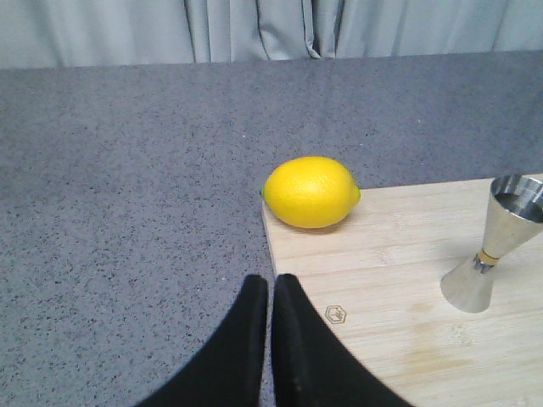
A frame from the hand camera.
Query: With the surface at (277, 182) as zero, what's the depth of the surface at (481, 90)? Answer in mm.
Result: Taking the surface at (277, 182) as the reference, the surface at (481, 90) is farther away by 276 mm.
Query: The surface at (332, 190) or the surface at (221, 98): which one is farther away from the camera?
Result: Between the surface at (332, 190) and the surface at (221, 98), the object deeper in the scene is the surface at (221, 98).
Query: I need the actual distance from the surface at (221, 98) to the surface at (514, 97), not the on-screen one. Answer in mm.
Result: The straight-line distance between the surface at (221, 98) and the surface at (514, 97) is 445 mm.
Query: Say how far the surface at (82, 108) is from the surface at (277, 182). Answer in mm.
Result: From the surface at (82, 108) to the surface at (277, 182) it is 333 mm.
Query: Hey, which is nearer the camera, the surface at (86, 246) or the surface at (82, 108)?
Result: Between the surface at (82, 108) and the surface at (86, 246), the nearer to the camera turns out to be the surface at (86, 246).
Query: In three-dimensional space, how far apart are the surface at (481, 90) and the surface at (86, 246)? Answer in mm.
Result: The direct distance between the surface at (481, 90) and the surface at (86, 246) works out to 600 mm.
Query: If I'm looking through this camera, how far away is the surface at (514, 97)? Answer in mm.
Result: The depth of the surface at (514, 97) is 647 mm.
